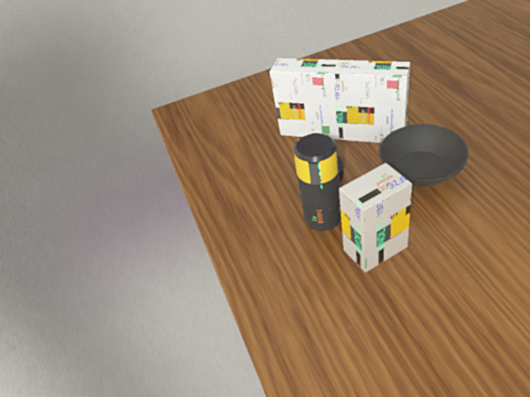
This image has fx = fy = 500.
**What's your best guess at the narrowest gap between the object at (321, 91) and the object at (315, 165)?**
15 centimetres

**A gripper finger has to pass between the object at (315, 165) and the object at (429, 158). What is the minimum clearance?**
8 centimetres

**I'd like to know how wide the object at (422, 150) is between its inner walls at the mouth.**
12 centimetres

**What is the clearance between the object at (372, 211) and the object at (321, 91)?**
17 centimetres

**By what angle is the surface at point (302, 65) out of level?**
0 deg

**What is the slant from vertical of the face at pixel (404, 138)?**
34 deg

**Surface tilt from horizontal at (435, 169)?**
0 deg

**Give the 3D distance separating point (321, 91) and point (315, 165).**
21 centimetres

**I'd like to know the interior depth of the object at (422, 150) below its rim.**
3 centimetres

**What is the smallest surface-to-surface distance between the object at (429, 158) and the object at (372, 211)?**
6 centimetres

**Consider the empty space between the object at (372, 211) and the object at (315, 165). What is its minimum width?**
4 centimetres

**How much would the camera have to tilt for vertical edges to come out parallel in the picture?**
44 deg

